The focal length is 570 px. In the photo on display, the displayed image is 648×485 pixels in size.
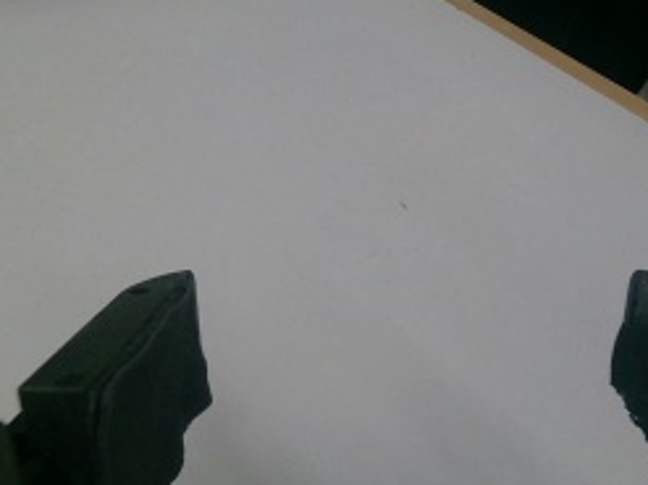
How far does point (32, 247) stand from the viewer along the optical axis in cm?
17.1

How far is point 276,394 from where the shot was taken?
0.508 ft

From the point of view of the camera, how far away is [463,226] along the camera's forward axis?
230mm

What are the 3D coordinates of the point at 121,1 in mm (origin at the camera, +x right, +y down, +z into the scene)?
(-101, -121, 296)

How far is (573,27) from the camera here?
1.561 meters

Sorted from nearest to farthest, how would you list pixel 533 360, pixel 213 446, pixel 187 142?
pixel 213 446 < pixel 533 360 < pixel 187 142

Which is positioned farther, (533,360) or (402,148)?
(402,148)

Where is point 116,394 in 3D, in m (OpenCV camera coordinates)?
(-0.024, 0.018, 0.067)

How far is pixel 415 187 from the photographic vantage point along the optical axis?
0.241 meters

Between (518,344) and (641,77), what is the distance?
156.5 cm

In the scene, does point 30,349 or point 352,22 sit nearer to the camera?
point 30,349

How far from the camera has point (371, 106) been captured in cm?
28.3

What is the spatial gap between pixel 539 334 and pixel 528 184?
95 millimetres

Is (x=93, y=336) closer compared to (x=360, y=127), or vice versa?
(x=93, y=336)

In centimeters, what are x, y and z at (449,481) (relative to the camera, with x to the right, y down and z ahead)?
(3.4, 6.4, 14.7)

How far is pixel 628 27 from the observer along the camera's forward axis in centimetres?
145.4

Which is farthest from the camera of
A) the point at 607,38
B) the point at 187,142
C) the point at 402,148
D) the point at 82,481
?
the point at 607,38

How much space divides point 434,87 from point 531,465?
217 millimetres

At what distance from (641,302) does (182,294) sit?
0.072 meters

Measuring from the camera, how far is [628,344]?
8.8 centimetres

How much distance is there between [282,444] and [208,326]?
4.1 cm

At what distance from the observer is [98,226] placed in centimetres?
18.4

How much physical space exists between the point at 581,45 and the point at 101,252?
5.506 feet
